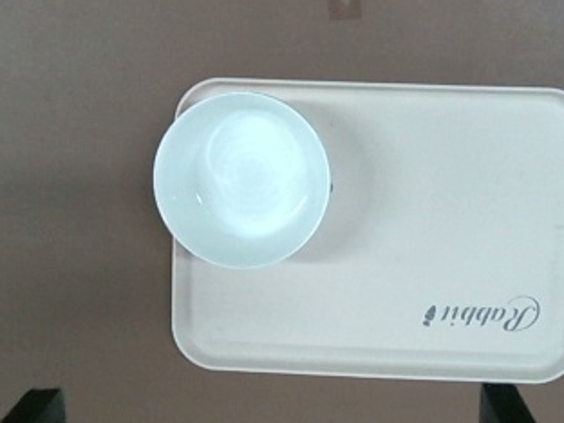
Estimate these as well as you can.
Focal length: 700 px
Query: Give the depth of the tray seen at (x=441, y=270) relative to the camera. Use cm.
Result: 52.3 cm
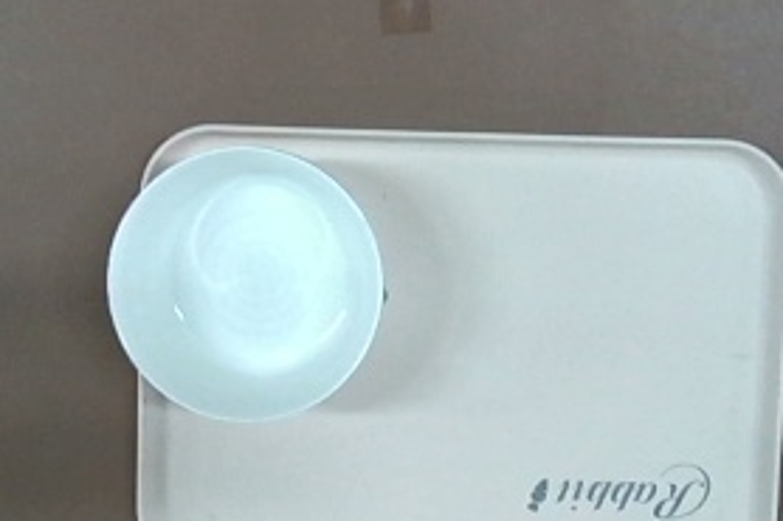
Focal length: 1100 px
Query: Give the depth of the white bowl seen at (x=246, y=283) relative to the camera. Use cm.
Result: 50.8 cm
